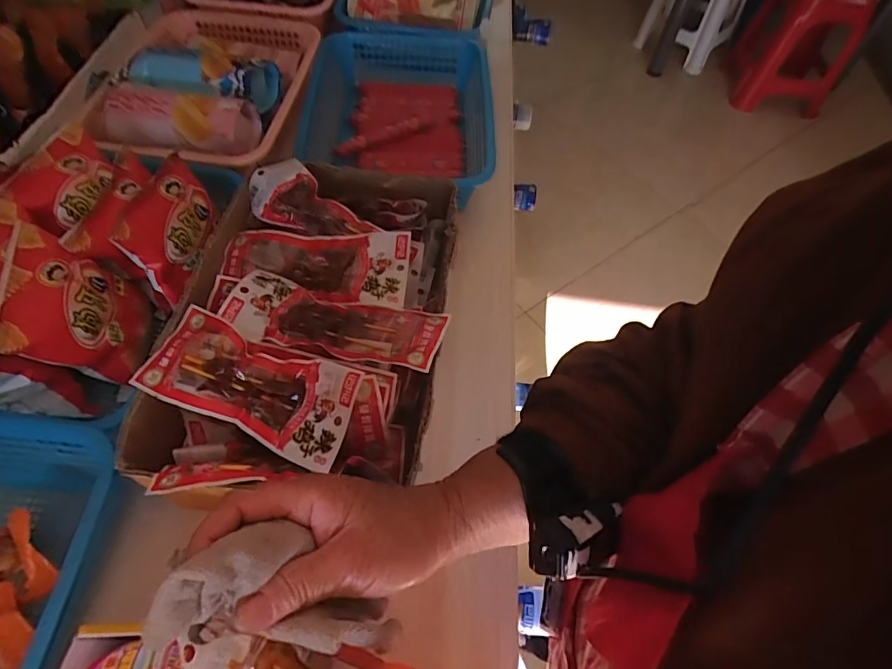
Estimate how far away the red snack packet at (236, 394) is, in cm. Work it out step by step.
Edges: (139, 368), (341, 447)
Real size: about 17.8 cm
Size in pixels = sqrt((341 - 139)^2 + (447 - 368)^2) = 217 px
Focal length: about 490 px
Distance from the camera = focal length * real size / size in pixels = 490 * 17.8 / 217 = 40.2 cm
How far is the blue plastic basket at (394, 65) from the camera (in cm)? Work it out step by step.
Edges: (298, 127), (495, 127)
Real size: about 28.0 cm
Size in pixels = 495 - 298 = 197 px
Distance from the camera = focal length * real size / size in pixels = 490 * 28.0 / 197 = 69.6 cm
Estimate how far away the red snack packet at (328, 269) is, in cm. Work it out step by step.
Edges: (225, 251), (409, 270)
Real size: about 18.9 cm
Size in pixels = sqrt((409 - 225)^2 + (270 - 251)^2) = 185 px
Distance from the camera = focal length * real size / size in pixels = 490 * 18.9 / 185 = 50.1 cm
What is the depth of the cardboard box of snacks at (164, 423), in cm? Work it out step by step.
Edges: (377, 171), (205, 509)
Real size: about 38.0 cm
Size in pixels = sqrt((377 - 205)^2 + (509 - 171)^2) = 379 px
Distance from the camera = focal length * real size / size in pixels = 490 * 38.0 / 379 = 49.1 cm
